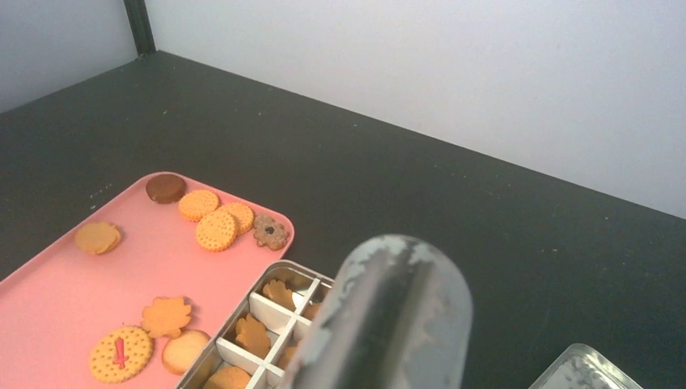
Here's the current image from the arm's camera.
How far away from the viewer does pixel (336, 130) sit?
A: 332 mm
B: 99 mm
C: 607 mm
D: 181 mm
C: 607 mm
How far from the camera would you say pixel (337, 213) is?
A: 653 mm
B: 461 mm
B: 461 mm
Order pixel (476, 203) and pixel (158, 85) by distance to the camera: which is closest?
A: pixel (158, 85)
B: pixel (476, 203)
B: pixel (476, 203)
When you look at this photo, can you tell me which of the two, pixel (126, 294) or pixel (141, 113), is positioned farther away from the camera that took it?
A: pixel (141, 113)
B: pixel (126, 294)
A: pixel (141, 113)
